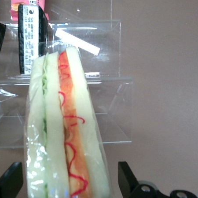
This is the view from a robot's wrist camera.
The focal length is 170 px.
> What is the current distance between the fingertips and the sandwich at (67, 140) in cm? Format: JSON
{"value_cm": 4.8}
